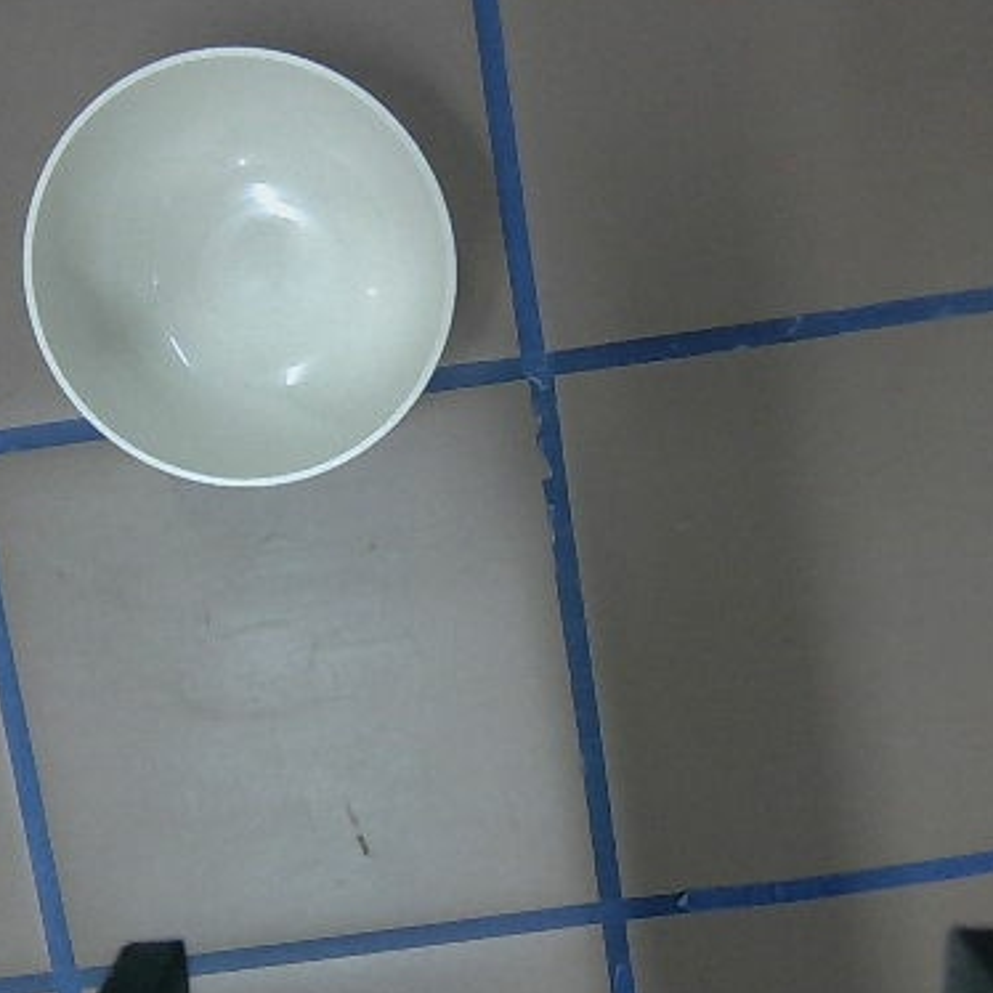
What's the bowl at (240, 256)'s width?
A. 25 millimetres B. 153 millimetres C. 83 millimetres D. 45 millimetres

B

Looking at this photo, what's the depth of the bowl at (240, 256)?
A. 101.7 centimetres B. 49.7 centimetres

B

